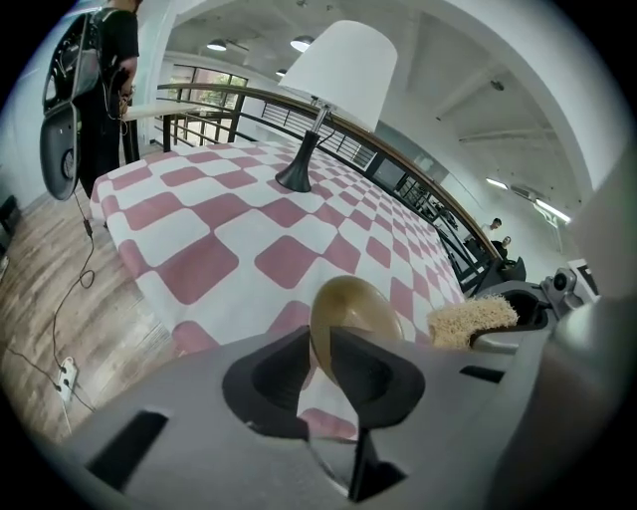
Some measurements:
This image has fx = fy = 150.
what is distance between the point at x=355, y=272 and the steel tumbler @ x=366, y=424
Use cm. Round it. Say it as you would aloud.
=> Not found.
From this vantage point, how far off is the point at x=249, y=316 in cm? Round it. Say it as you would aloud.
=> Fourteen centimetres.
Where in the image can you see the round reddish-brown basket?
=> Not visible.
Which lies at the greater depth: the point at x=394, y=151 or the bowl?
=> The point at x=394, y=151.
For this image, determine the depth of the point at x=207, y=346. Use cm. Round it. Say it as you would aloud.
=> Ten centimetres.
